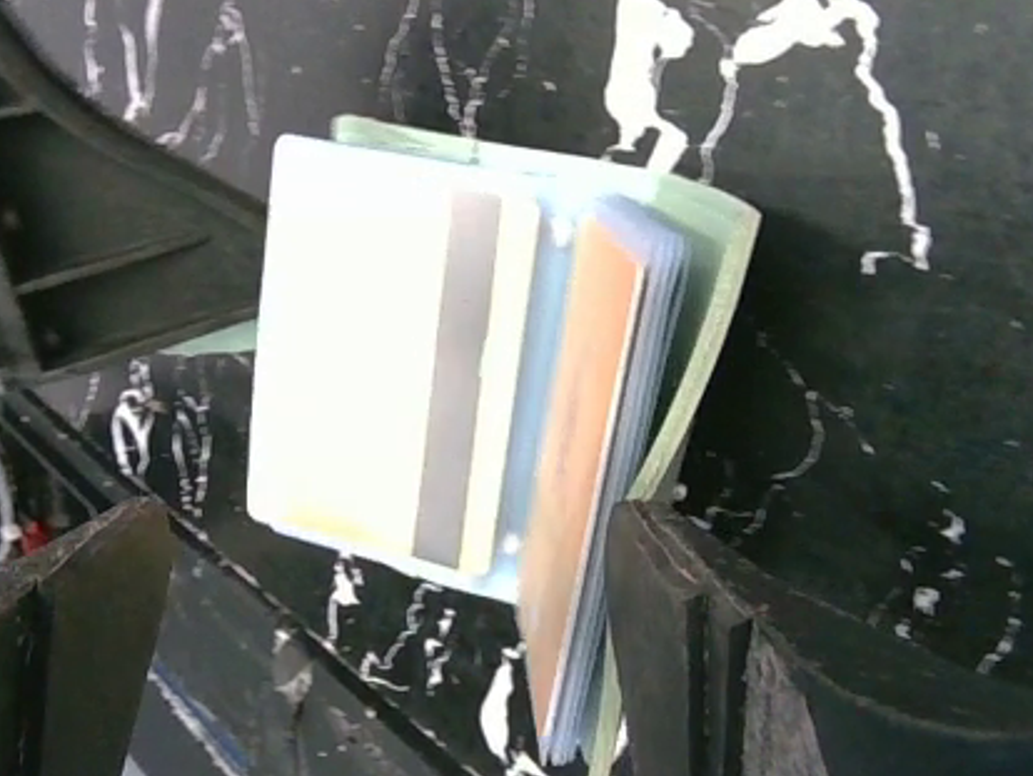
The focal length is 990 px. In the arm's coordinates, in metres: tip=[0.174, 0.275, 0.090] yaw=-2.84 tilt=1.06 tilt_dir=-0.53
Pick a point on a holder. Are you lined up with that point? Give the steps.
Holder: at (699, 335)
Going straight down, the gripper lands at: (494, 490)
Error right in the image ≈ 0.031 m
Error up in the image ≈ 0.028 m
Image right, in the arm's axes = (cos(yaw), sin(yaw)) = (cos(-2.84), sin(-2.84)) = (-0.955, -0.297)
Image up, in the arm's axes = (-sin(yaw), cos(yaw)) = (0.297, -0.955)
Move = error right * image right + error up * image up = 0.031 * (-0.955, -0.297) + 0.028 * (0.297, -0.955) = (-0.021, -0.036) m
New position = tip + move = (0.174, 0.275) + (-0.021, -0.036) = (0.153, 0.239) m
Distance to move = sqrt((-0.021)^2 + (-0.036)^2) = 0.042 m
Lined up (within 0.02 m)? 0.042 >= 0.02, so no
